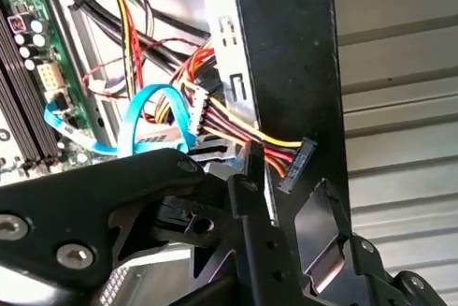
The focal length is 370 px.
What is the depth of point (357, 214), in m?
0.37
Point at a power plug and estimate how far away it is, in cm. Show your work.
Pixel: (291, 167)
Edge pixels: (283, 191), (312, 140)
Apparent span = √((312 − 283)² + (191 − 140)²) = 59 px
True span ≈ 2.4 cm
Distance from the camera = focal length × true span ÷ apparent span = 370 × 2.4 ÷ 59 = 15.1 cm
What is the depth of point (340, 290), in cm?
11.1
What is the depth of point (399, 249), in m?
0.39
